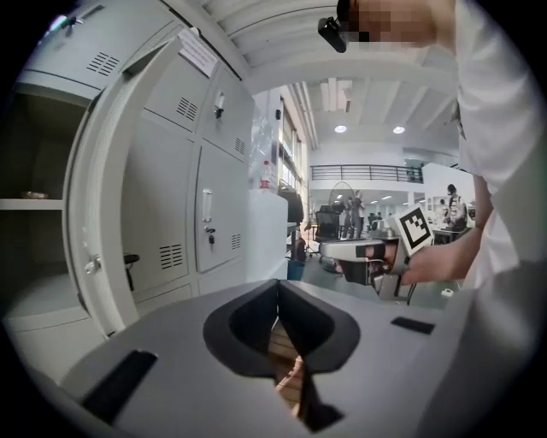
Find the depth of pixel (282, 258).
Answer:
About 103.5 cm.
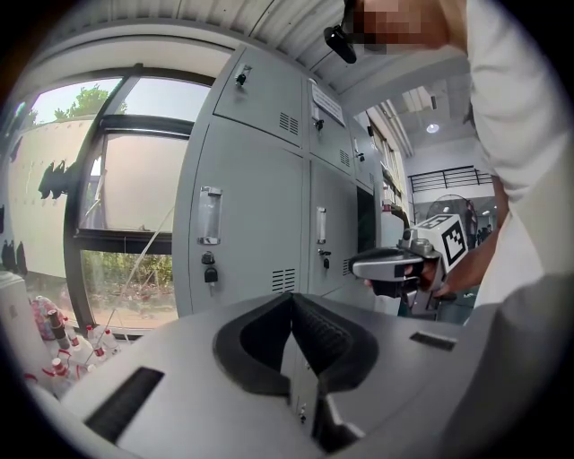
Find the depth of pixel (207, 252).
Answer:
About 22.9 cm.
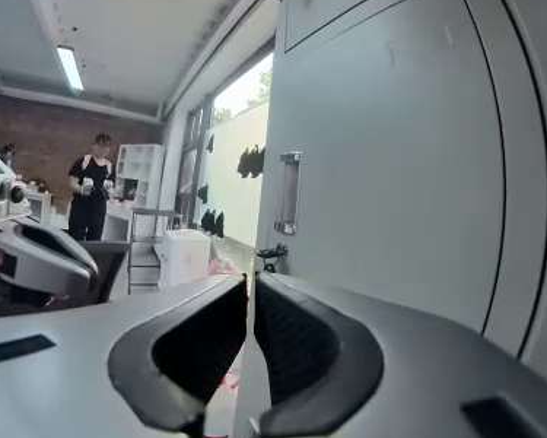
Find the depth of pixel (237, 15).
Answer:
About 134.6 cm.
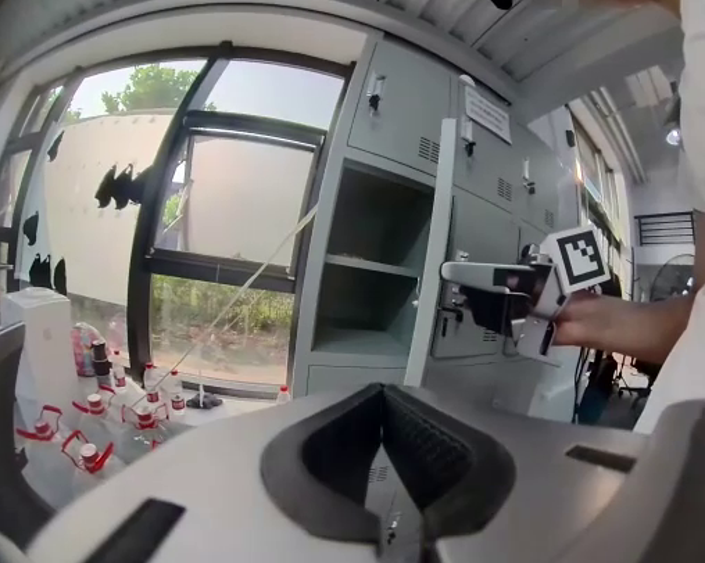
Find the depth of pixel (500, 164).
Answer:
About 52.6 cm.
